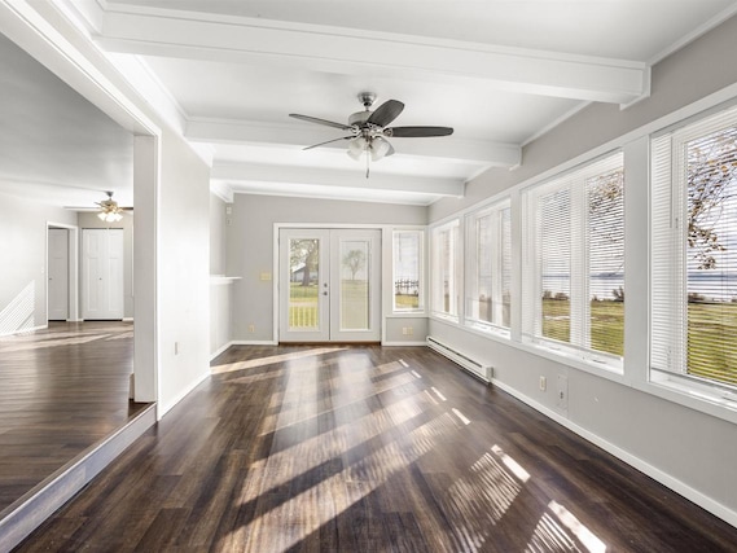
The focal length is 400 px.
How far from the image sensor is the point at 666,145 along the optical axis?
2.50 meters

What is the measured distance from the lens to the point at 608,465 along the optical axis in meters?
2.64

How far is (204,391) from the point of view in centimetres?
404

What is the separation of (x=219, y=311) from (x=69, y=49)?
14.3 feet

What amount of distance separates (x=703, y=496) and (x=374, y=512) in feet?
5.66

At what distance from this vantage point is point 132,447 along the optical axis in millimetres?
2726

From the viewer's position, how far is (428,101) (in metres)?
3.20

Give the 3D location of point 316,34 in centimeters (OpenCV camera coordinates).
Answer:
(-30, -136, 225)

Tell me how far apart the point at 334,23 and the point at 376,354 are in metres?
4.75

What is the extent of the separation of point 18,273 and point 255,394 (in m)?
5.85

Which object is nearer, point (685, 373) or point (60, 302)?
point (685, 373)

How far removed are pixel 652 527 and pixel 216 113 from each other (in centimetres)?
407

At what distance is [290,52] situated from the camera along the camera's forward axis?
2.23 meters

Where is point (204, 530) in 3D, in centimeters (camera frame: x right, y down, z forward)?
(-78, 120, 186)

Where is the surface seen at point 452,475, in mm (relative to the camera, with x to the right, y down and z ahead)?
(503, 1206, 2447)

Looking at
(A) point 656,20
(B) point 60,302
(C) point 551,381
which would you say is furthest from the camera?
(B) point 60,302

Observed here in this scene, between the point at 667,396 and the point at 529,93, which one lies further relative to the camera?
the point at 529,93

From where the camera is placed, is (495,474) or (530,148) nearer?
(495,474)

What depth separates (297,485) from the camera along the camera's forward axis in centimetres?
229

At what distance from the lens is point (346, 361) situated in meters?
5.57

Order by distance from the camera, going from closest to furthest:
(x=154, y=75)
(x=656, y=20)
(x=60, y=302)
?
(x=656, y=20)
(x=154, y=75)
(x=60, y=302)

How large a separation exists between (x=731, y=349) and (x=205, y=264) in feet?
14.8

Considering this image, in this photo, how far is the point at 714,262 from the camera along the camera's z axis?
2.25 metres
